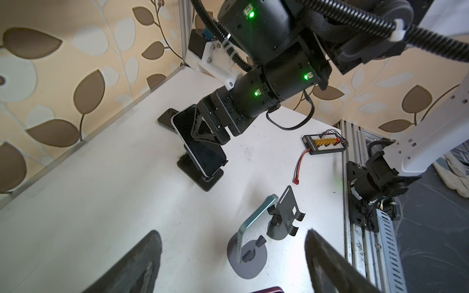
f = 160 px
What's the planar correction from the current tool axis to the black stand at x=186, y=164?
left by 0.127 m, down by 0.152 m
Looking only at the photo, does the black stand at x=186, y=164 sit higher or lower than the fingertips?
higher
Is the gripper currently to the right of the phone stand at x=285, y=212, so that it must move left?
no
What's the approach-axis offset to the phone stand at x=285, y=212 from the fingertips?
approximately 0.175 m
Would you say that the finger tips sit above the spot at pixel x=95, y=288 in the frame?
yes
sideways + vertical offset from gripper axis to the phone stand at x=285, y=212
right by 0.105 m, down by 0.174 m
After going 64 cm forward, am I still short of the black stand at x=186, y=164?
no
